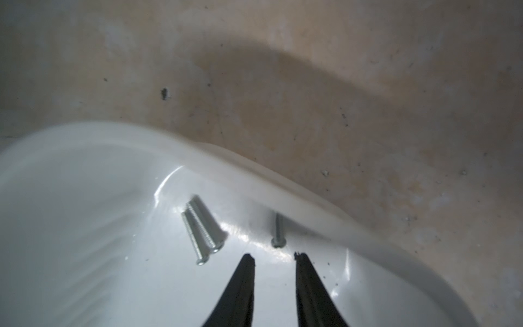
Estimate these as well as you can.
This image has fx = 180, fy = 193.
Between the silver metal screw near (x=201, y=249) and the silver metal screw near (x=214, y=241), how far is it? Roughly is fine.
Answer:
0.01 m
